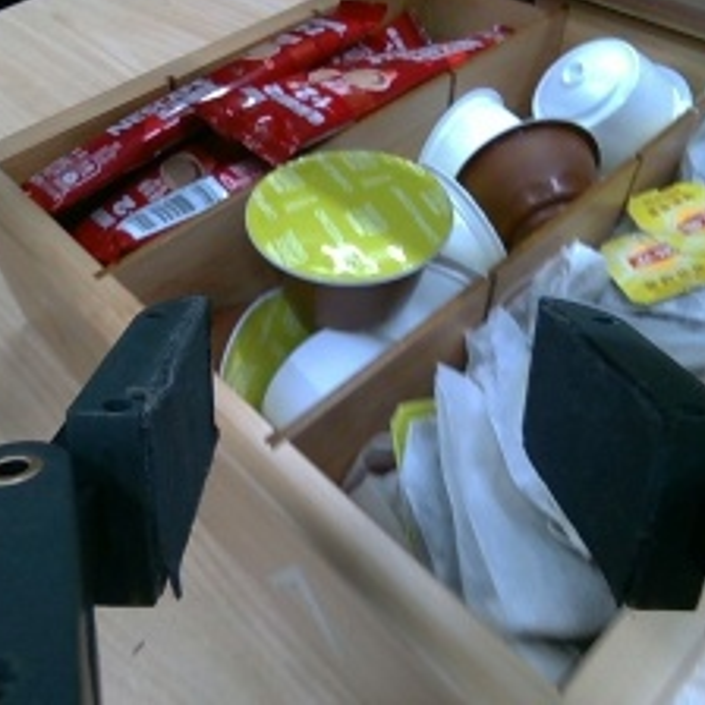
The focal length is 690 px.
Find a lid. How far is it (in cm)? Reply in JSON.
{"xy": [347, 215], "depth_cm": 17.5}
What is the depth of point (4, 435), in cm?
23.3
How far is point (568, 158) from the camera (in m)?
0.215
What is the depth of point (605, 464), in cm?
7.9
